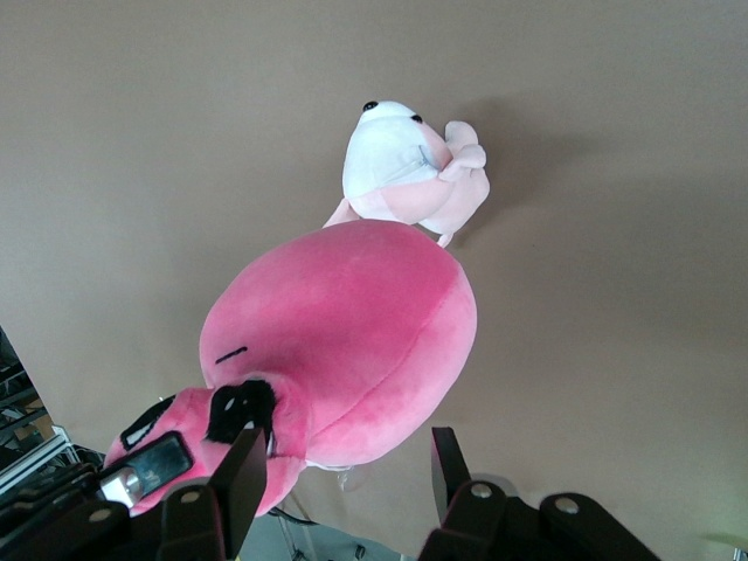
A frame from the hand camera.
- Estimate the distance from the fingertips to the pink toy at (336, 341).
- 4.4 centimeters
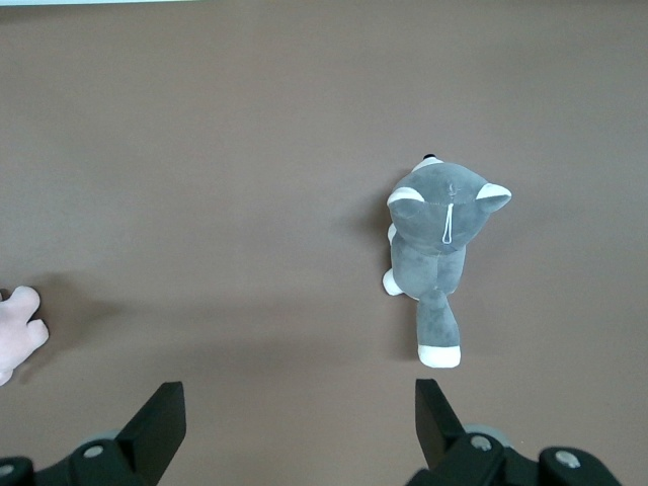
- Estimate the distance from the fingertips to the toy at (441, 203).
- 32.8 centimeters
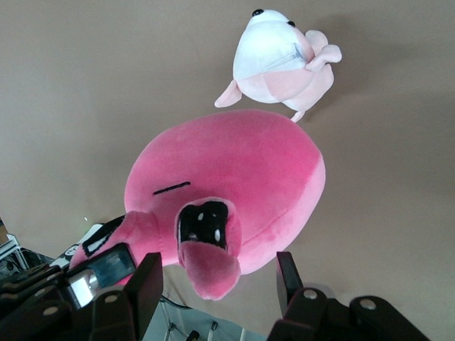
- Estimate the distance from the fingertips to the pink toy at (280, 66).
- 25.4 centimeters
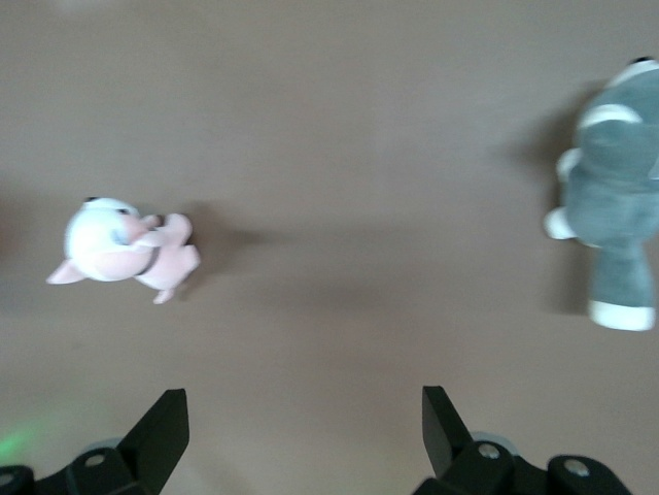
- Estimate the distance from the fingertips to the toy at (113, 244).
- 43.7 centimeters
